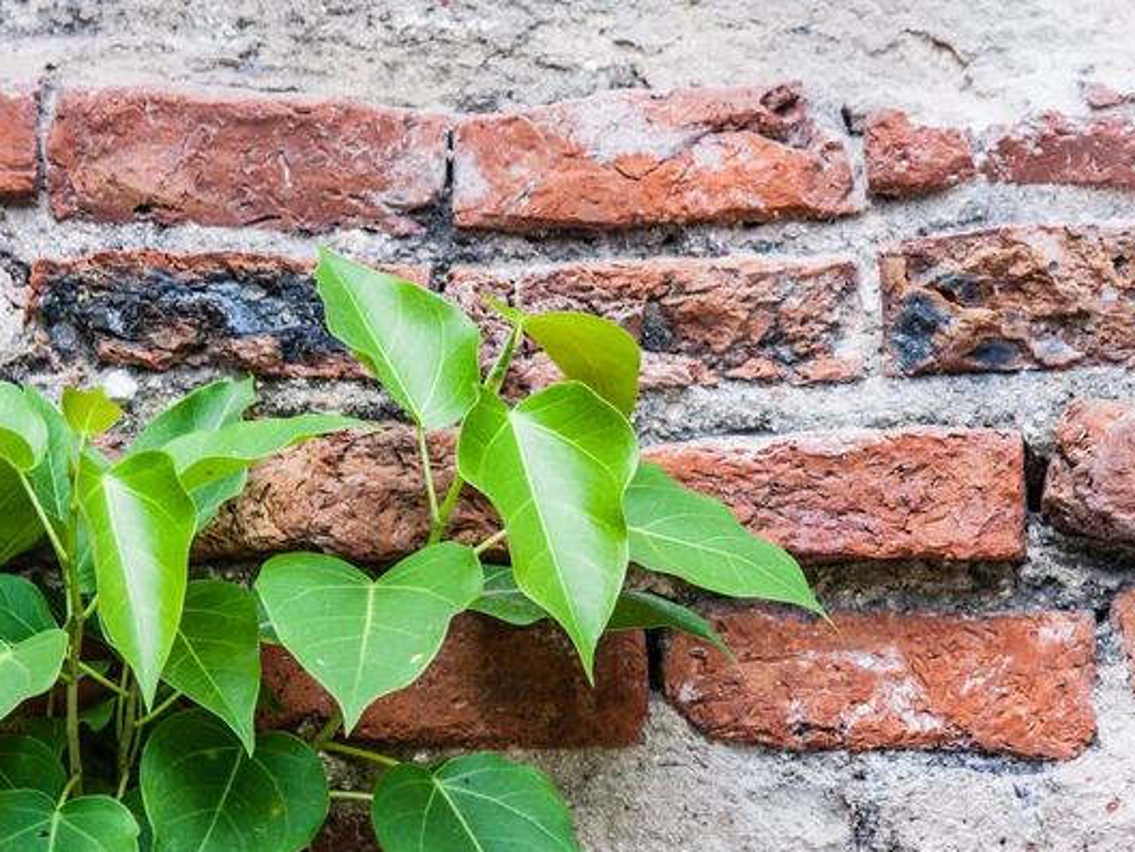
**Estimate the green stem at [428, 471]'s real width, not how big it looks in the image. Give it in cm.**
0.3 cm

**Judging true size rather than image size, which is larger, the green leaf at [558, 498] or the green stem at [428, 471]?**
the green leaf

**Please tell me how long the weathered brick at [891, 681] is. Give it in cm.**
21.9 cm

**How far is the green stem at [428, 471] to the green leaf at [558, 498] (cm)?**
11.8 cm

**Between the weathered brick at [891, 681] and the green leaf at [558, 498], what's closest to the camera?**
the green leaf

